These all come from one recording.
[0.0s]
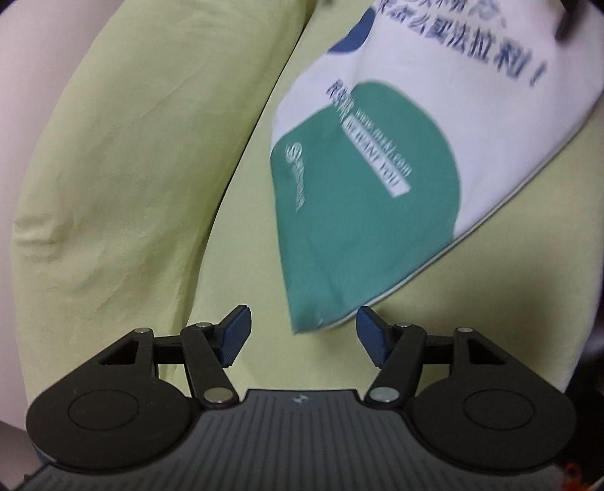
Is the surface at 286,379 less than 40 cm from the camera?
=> yes
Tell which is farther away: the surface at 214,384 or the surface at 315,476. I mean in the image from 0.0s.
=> surface at 214,384
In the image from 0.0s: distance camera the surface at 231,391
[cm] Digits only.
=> 6.2
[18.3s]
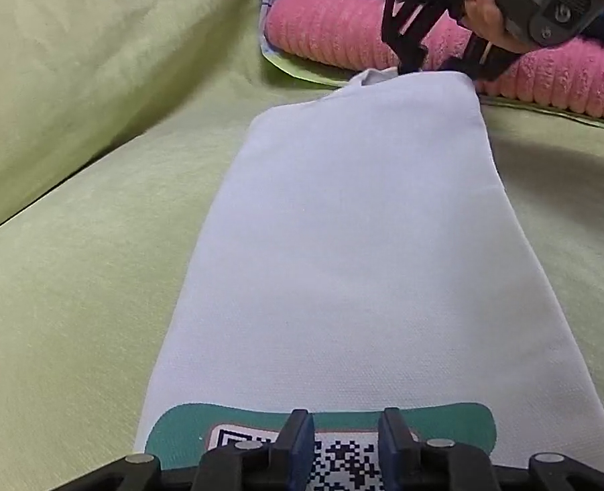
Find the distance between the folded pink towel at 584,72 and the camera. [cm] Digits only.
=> 38.2
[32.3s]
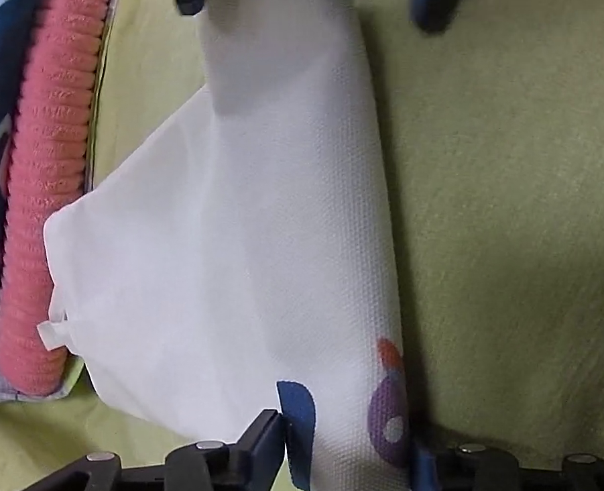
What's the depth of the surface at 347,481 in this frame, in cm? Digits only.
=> 13.0
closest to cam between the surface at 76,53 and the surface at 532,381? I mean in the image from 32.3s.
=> surface at 532,381
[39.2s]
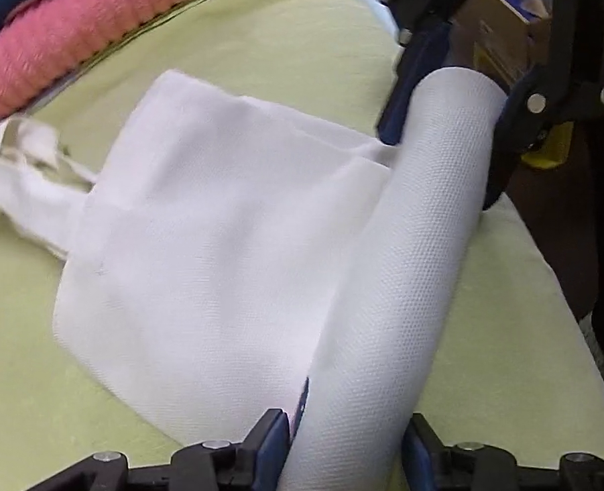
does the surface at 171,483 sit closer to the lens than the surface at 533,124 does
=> yes
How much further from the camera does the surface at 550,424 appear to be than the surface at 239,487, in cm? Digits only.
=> 6.4
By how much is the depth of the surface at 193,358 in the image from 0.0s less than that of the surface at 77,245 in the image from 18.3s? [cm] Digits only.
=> 25.5
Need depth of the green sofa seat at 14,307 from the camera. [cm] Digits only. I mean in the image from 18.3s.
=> 28.2
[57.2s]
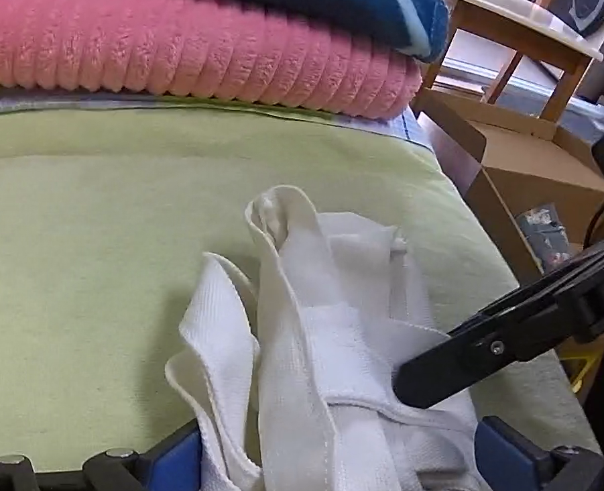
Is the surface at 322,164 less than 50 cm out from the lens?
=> yes
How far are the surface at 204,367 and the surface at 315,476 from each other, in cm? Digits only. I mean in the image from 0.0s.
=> 4.6
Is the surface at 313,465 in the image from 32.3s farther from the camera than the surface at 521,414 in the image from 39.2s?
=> no
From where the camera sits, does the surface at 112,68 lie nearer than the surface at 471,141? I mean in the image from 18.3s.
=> no
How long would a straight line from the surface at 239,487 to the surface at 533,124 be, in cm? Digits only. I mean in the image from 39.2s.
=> 14.4
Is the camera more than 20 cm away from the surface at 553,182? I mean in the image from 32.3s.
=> no
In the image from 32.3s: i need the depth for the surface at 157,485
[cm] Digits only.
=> 9.0
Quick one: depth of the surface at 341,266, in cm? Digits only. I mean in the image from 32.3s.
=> 14.1
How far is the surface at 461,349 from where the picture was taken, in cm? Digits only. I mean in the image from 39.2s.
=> 18.6
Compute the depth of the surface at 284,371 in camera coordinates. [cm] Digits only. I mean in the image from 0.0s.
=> 22.1
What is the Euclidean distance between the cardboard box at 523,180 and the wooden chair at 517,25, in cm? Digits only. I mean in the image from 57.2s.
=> 53.3
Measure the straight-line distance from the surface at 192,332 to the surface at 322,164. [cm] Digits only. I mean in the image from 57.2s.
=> 23.6
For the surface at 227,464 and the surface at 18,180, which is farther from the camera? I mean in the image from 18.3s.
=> surface at 18,180
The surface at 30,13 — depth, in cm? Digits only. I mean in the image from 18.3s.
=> 37.2
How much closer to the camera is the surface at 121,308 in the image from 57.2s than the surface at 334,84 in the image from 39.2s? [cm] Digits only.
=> 7.3
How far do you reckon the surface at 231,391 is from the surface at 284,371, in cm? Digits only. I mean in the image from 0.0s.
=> 17.4
